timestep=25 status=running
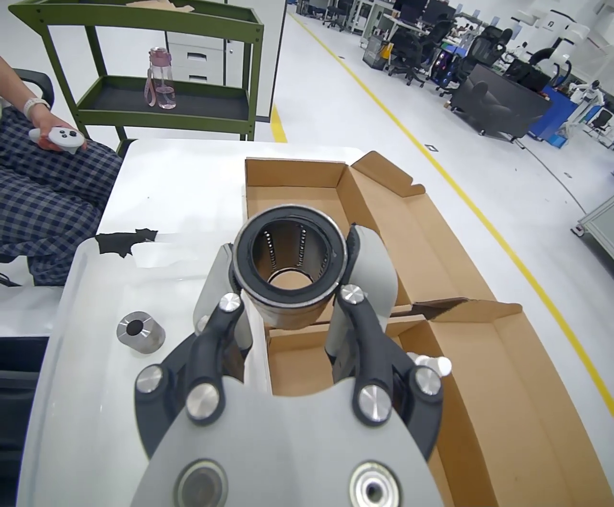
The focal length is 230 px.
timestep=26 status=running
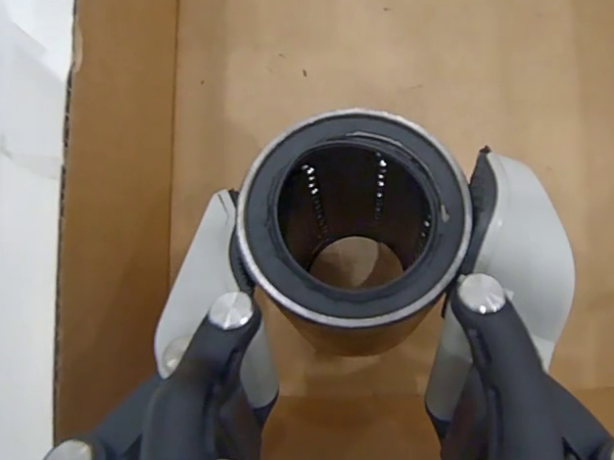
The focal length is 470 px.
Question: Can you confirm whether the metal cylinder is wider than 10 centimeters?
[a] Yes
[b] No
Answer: b

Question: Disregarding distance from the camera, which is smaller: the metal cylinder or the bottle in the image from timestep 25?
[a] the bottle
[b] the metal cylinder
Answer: b

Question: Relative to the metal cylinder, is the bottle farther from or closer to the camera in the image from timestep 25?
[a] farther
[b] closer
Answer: a

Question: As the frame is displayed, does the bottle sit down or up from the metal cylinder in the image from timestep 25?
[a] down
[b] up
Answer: b

